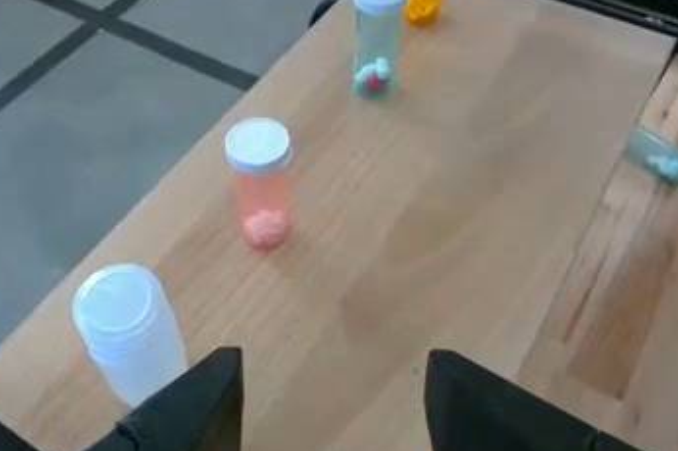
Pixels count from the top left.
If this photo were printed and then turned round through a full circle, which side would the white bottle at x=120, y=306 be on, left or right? Left.
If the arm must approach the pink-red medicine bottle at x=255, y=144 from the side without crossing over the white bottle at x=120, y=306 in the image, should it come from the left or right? Right.
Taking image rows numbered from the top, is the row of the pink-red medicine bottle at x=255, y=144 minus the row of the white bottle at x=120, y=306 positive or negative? Negative.
